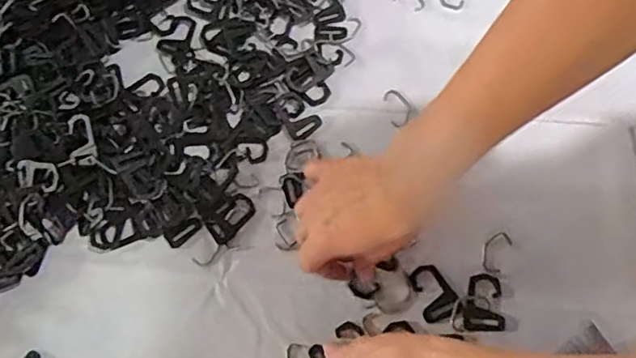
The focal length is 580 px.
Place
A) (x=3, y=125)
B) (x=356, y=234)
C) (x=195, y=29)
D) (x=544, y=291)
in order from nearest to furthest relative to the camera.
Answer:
(x=356, y=234), (x=544, y=291), (x=3, y=125), (x=195, y=29)

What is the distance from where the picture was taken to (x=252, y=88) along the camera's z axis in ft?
1.662

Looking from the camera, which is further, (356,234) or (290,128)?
(290,128)

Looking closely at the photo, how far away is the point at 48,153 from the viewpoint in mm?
470

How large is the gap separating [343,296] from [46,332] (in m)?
0.227

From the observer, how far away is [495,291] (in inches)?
17.11

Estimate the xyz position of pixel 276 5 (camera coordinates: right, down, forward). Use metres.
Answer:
(-0.039, -0.161, 0.535)

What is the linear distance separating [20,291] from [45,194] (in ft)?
0.253

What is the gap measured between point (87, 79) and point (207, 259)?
19.1 cm

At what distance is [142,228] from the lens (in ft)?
1.511

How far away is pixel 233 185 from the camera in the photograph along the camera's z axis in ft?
1.561

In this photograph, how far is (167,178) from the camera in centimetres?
47.3

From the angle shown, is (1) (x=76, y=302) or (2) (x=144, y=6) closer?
(1) (x=76, y=302)

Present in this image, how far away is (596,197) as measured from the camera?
455mm

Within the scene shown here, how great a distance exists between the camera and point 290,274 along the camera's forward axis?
446 mm

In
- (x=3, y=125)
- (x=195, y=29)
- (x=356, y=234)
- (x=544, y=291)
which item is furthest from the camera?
(x=195, y=29)

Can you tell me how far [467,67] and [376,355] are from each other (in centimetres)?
17.5

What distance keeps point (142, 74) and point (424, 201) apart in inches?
11.78

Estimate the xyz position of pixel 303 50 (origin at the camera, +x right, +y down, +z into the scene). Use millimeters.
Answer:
(-13, -116, 519)

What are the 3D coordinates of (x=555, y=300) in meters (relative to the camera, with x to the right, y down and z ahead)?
(0.176, 0.090, 0.427)

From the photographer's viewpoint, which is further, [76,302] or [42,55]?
[42,55]

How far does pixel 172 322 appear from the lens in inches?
17.20

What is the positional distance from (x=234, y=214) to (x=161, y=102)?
0.410 feet
